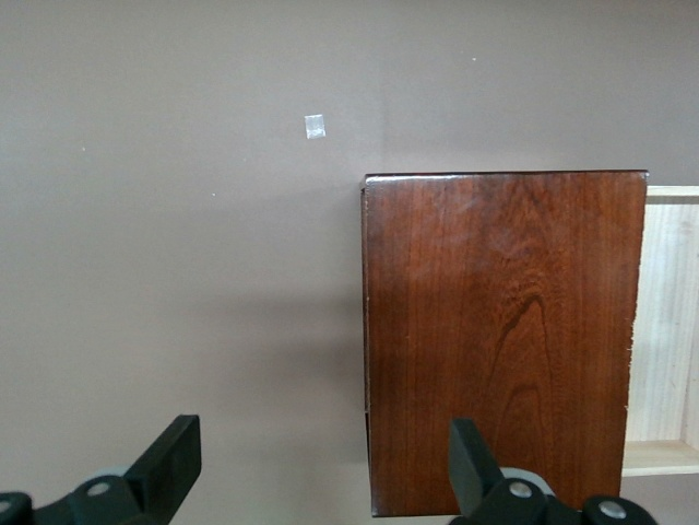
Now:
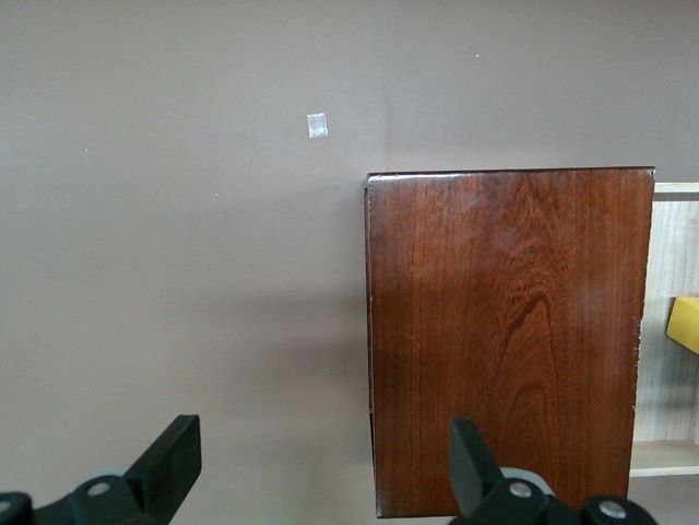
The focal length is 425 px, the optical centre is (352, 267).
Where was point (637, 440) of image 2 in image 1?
[629, 440]
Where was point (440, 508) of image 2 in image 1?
[436, 507]
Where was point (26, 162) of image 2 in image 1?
[23, 160]
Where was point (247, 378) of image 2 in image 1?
[243, 378]
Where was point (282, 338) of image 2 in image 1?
[278, 338]
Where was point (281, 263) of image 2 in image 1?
[278, 263]
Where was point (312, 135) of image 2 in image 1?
[310, 136]
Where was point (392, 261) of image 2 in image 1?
[389, 262]
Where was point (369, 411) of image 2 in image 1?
[365, 411]
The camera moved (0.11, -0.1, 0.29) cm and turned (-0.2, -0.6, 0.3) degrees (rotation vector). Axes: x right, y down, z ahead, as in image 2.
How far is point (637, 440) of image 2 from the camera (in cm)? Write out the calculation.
Match in image 1: (629, 440)
Lens distortion: small
Without the rotation = (629, 440) rotated by (0.2, 0.6, -0.3) degrees = (636, 438)
Disparity in y = 438 - 440 = -2 px, too small to triangulate
Depth ≈ 51.7 cm
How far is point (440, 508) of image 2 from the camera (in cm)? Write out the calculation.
Match in image 1: (436, 507)
Lens distortion: small
Without the rotation = (436, 507) rotated by (0.2, 0.6, -0.3) degrees = (442, 505)
Disparity in y = 505 - 508 = -3 px, too small to triangulate
Depth ≈ 42.3 cm
